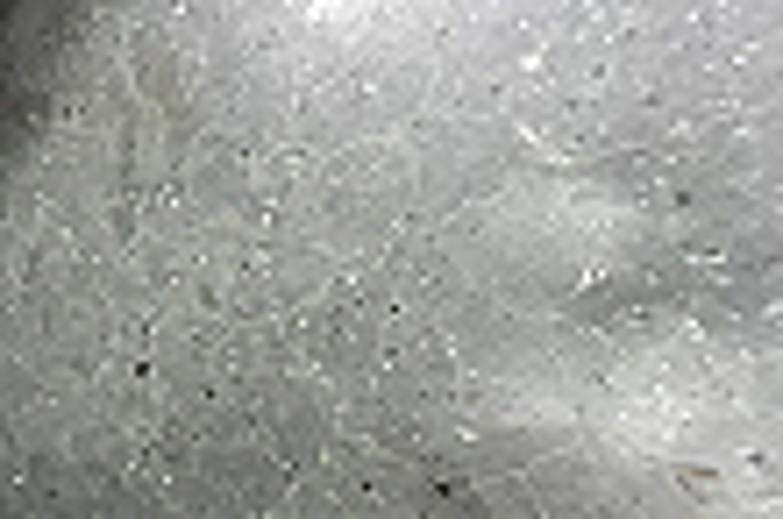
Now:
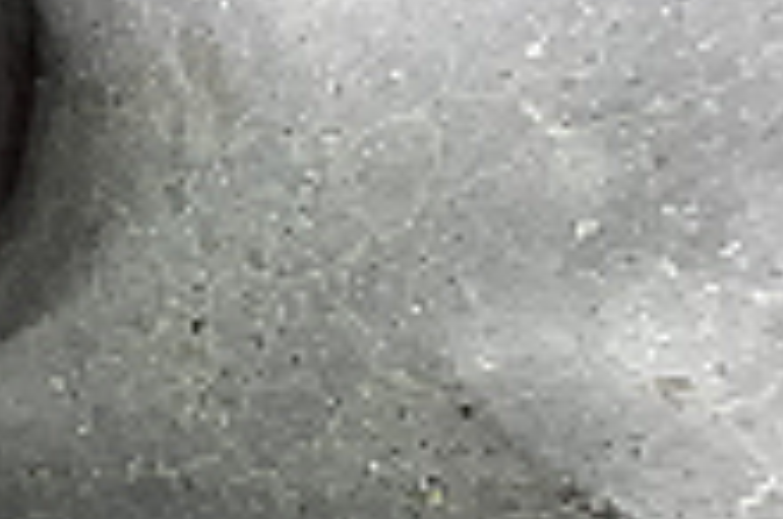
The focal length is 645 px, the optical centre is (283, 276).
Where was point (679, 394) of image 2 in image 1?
[704, 487]
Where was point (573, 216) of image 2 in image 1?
[574, 261]
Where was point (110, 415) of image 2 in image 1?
[46, 466]
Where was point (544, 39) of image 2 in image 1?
[544, 48]
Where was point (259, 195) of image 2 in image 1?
[214, 223]
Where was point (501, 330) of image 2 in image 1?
[487, 395]
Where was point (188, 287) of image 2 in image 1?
[134, 326]
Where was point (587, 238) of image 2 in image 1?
[591, 287]
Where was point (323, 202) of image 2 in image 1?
[284, 234]
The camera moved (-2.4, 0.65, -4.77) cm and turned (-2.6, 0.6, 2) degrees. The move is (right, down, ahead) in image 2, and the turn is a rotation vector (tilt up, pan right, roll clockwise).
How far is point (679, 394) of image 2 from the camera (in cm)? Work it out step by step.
Match in image 1: (704, 487)
Lens distortion: small
Corrected for the turn = (704, 487) rotated by (2.6, -0.6, -2) degrees = (695, 439)
Parallax in y = 439 - 394 = 45 px
Pixels from centre = 439 - 276 = 163 px
Depth = (focal length × move down - pixels from centre × move ahead) / parallax = (645 × 0.65 - 163 × (-4.77)) / 45 = (419.25 - (-777.51)) / 45 = 1196.76 / 45 = 26.6 cm
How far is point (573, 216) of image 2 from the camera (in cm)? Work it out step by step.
Match in image 1: (574, 261)
Lens distortion: small
Corrected for the turn = (574, 261) rotated by (2.6, -0.6, -2) degrees = (565, 222)
Parallax in x = 565 - 573 = -8 px, too small to triangulate
Estimated depth ≈ 27.5 cm
